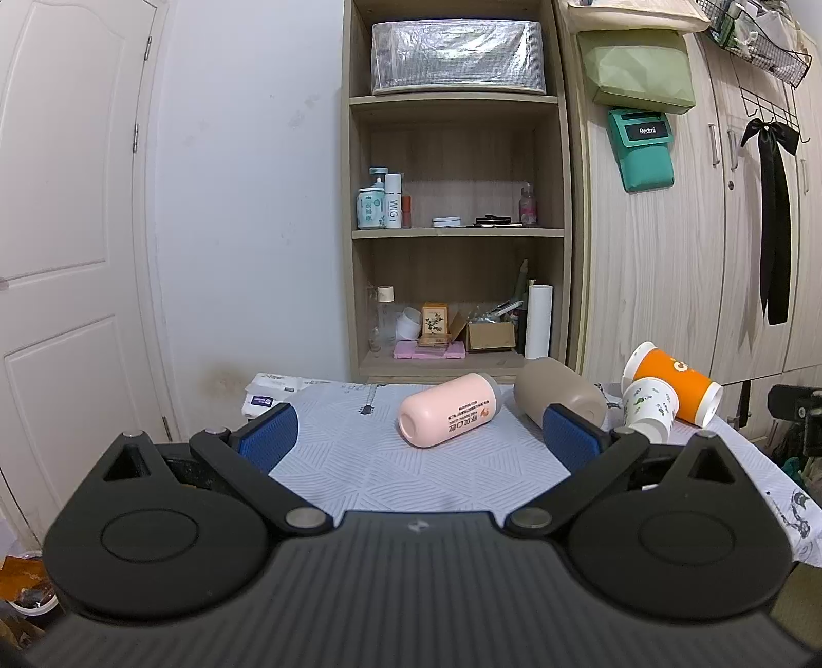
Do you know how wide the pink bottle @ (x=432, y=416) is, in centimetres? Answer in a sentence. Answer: The width across the pink bottle @ (x=432, y=416) works out to 5.8 centimetres.
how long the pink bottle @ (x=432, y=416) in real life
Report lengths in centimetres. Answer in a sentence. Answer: A ruler laid along the pink bottle @ (x=432, y=416) would read about 12.2 centimetres.
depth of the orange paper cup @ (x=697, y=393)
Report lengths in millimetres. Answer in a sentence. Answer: Seen from the camera, the orange paper cup @ (x=697, y=393) lies at a depth of 377 millimetres.
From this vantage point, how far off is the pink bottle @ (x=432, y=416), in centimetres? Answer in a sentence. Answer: In camera coordinates, the pink bottle @ (x=432, y=416) has a depth of 38.5 centimetres.
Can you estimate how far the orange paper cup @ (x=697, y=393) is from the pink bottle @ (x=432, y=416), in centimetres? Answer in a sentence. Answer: Between the pink bottle @ (x=432, y=416) and the orange paper cup @ (x=697, y=393), the distance is 33.5 centimetres.
